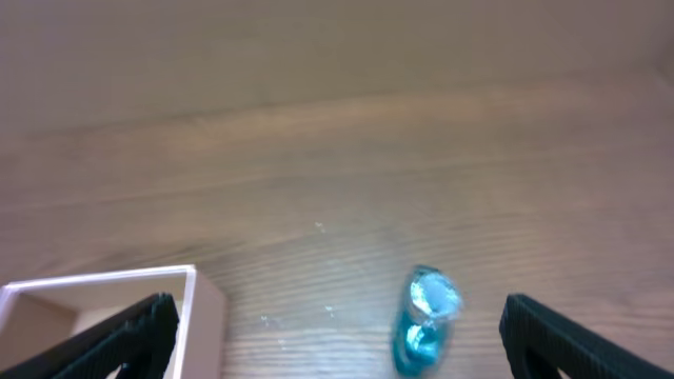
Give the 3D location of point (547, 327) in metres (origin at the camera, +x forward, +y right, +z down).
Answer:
(0.073, 0.046, 0.030)

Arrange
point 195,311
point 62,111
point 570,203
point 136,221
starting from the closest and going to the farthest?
point 195,311 → point 570,203 → point 136,221 → point 62,111

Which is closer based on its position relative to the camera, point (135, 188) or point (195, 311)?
point (195, 311)

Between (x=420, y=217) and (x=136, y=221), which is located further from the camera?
(x=136, y=221)

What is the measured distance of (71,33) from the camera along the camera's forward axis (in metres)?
0.46

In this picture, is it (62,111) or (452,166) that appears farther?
(62,111)

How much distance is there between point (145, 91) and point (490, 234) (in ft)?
1.83

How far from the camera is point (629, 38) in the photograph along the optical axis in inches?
20.95

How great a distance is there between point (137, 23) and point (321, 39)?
250 mm

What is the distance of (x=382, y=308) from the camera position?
39.3 cm

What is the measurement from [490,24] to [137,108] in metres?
0.58

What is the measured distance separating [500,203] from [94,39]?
1.966 ft

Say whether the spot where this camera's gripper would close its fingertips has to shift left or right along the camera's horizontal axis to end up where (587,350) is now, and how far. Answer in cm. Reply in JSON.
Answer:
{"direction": "right", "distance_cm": 4.7}

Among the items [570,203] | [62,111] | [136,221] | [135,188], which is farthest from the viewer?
[62,111]

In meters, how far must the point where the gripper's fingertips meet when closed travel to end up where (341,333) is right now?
0.31

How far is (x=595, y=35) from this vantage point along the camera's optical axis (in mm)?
522

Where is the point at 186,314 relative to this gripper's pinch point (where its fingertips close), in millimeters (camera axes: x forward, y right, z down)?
(209, -131, 78)

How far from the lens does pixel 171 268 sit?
33.1 centimetres

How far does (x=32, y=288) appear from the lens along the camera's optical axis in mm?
339

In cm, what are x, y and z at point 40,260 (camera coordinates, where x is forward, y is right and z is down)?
(46.3, -40.2, 9.9)

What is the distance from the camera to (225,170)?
0.53 metres

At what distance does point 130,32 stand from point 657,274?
726 mm

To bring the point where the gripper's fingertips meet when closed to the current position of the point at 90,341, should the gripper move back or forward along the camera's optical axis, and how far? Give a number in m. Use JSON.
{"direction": "back", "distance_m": 0.029}

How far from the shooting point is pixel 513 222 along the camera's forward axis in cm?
43.9

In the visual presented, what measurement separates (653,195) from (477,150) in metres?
0.23

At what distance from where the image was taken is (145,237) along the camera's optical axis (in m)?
0.47

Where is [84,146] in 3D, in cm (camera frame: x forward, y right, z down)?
(57.8, -42.5, -7.0)
